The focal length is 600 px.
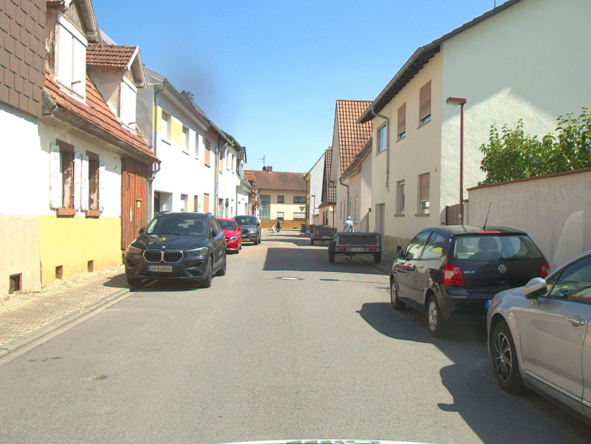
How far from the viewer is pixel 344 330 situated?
27.3 ft

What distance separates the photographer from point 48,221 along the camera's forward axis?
38.9ft

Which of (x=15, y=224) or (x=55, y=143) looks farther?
(x=55, y=143)

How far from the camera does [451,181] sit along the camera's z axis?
17.3m

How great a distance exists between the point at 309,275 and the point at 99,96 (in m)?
8.11

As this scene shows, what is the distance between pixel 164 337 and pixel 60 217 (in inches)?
235

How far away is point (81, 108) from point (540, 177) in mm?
10023

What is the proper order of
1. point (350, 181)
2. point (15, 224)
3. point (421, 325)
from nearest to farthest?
point (421, 325) < point (15, 224) < point (350, 181)

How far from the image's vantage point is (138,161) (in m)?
19.5

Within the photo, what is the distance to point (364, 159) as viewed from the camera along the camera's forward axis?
109 ft

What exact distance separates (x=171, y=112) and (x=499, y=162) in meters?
14.5

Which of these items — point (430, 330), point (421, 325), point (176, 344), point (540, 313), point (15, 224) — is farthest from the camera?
point (15, 224)

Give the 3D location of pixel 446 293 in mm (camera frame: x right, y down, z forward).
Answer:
(1998, 901, 7883)

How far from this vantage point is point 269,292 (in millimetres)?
12194

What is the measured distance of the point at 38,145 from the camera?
11295mm

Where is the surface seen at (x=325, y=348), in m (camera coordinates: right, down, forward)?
(0.36, 1.44, 7.15)

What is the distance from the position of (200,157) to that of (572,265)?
26.5m

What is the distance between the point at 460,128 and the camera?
56.9ft

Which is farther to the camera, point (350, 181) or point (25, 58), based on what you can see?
point (350, 181)

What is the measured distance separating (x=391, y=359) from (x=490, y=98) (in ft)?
41.3

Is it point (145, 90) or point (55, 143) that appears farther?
point (145, 90)

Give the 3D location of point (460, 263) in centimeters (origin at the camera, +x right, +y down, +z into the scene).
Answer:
(216, 53, 780)

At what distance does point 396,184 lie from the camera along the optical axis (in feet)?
77.8
